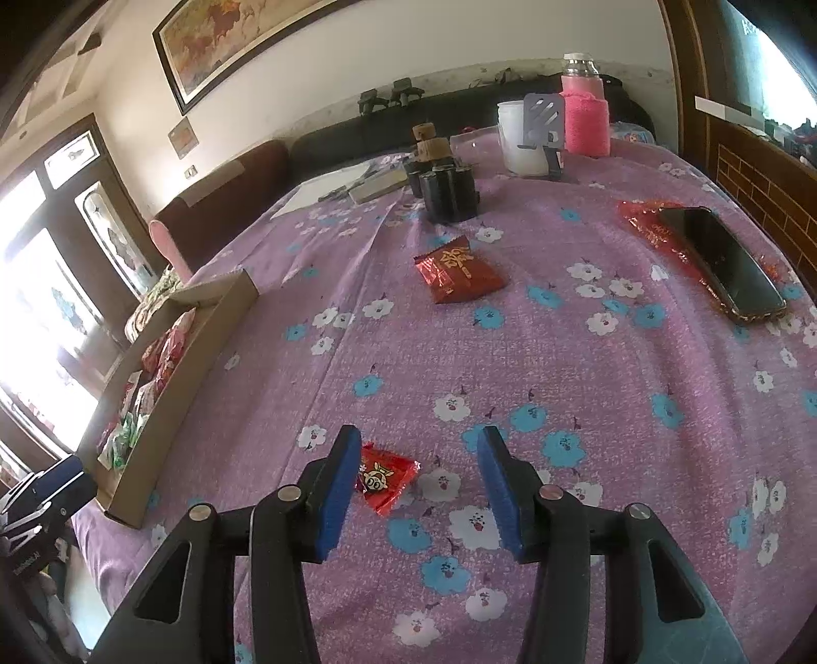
Prompt: How wide is the larger red packet where the fingers would close on it? Write numbers in words.
Response: Forty-nine millimetres.

Prompt: Which of these is closer to the viewer: the pink bottle or the small red candy?
Response: The small red candy.

Prompt: Roughly how far is the white cup at (519, 138) from the larger red packet at (460, 274) in the actual scene? Write numbers in words.
Response: Two hundred fifty-three millimetres.

